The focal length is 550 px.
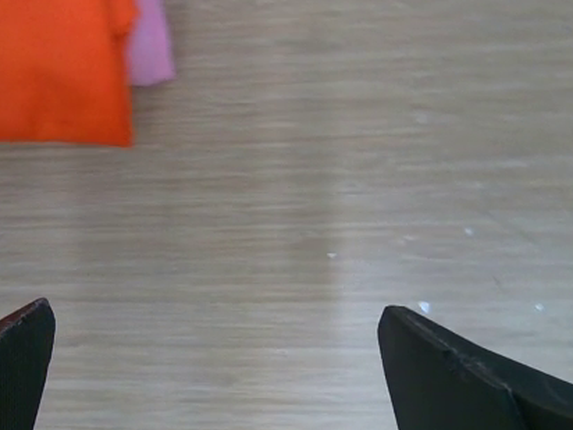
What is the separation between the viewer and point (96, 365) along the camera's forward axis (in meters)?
0.330

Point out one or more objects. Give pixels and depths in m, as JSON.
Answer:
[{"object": "pink t-shirt", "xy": [149, 27], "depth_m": 0.311}]

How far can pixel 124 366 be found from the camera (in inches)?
12.98

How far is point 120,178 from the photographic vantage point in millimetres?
336

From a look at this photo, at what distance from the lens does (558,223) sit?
33.2 centimetres

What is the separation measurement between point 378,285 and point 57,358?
0.676 ft

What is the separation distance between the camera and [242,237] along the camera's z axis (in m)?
0.334

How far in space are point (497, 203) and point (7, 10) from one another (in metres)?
0.284

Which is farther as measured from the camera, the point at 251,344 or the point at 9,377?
the point at 251,344

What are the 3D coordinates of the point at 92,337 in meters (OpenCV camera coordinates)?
(-0.123, 0.077, 0.331)

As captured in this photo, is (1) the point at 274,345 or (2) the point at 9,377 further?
(1) the point at 274,345

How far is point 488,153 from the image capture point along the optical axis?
33.5 cm

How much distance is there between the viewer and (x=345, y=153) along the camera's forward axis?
0.336m

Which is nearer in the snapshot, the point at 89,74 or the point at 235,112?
the point at 89,74

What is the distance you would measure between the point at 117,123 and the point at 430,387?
234mm

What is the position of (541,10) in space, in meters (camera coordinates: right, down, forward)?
(0.147, -0.118, 0.339)

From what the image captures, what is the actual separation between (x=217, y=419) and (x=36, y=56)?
0.754 feet

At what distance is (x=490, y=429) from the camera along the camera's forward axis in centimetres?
9.3
